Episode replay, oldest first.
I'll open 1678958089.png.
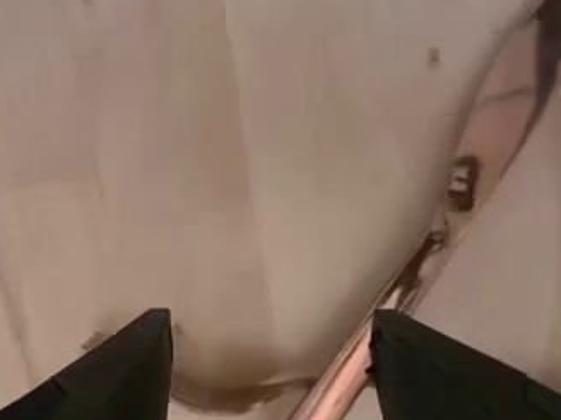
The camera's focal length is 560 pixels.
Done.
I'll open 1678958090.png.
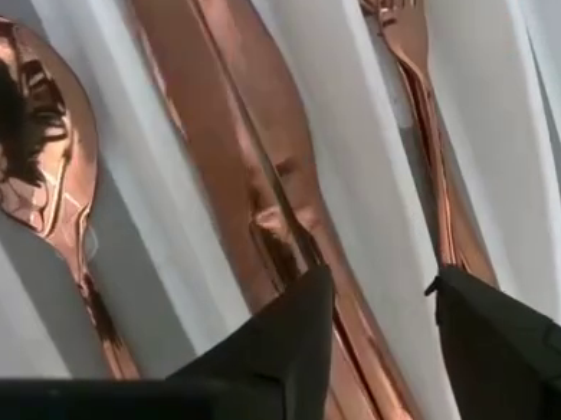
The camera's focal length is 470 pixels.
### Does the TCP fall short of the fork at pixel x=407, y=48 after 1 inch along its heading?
yep

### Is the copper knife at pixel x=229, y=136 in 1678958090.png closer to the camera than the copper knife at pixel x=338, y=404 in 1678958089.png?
yep

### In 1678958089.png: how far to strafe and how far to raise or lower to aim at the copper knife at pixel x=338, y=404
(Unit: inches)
right: 1.0 inches, down: 2.4 inches

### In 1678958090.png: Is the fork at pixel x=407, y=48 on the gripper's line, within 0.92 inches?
nope

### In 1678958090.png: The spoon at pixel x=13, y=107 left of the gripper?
yep

